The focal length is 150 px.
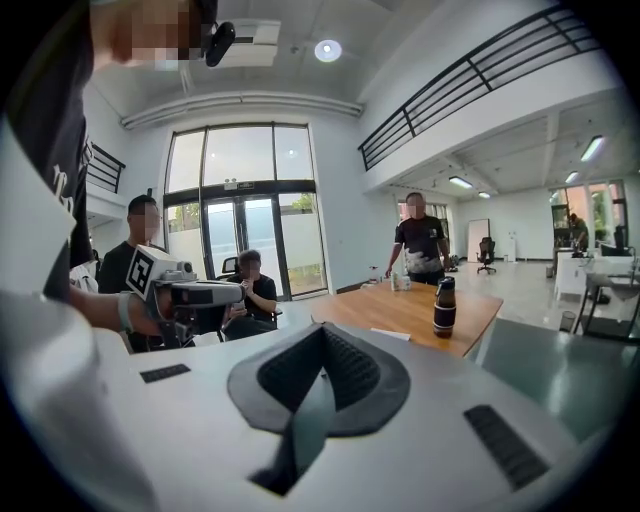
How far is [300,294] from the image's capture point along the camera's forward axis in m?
3.44

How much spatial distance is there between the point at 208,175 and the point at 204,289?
3.88 m

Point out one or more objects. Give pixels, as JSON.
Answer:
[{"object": "book", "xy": [391, 333]}]

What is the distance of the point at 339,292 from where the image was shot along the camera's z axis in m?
3.43

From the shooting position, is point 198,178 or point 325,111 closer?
point 198,178

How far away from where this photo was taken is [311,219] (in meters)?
3.53

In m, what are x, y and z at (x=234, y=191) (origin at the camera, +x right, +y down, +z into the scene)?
(-1.900, -1.274, 2.881)

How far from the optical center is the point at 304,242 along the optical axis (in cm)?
347.9

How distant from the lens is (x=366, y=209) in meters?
3.66

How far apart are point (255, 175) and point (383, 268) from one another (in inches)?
152.60

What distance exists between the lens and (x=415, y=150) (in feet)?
6.64

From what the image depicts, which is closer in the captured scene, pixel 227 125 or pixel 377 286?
pixel 377 286

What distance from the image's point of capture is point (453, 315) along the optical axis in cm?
47.1

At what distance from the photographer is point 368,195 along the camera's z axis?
12.059 ft

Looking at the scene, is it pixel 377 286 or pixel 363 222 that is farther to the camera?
pixel 363 222

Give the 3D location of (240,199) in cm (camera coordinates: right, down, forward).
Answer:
(-178.8, -111.2, 297.7)

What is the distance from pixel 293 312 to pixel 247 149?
148.92 inches

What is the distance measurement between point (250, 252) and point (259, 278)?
11.52 inches
